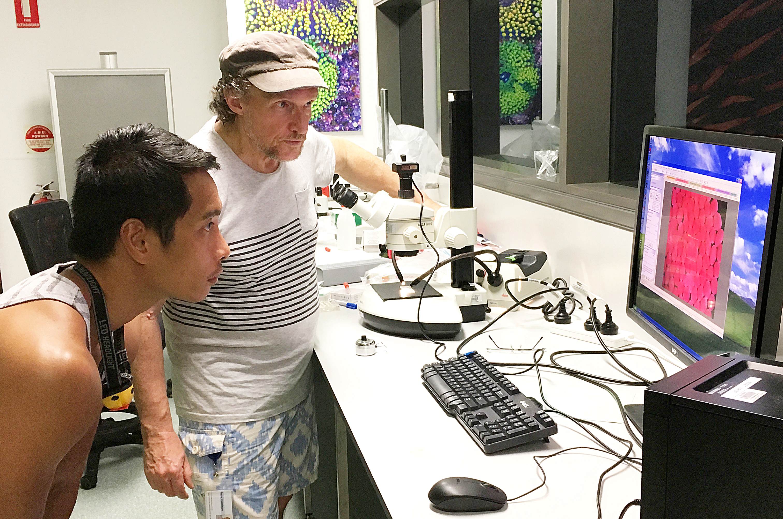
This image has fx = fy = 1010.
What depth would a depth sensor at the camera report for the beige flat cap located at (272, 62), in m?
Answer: 2.0
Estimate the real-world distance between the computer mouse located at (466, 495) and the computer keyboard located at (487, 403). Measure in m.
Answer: 0.3
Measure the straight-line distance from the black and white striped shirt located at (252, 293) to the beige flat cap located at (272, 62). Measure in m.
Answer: 0.5
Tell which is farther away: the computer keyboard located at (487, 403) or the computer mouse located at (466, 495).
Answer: computer keyboard
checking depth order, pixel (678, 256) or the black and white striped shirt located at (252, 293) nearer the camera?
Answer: pixel (678, 256)
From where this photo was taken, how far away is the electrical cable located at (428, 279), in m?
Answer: 2.3
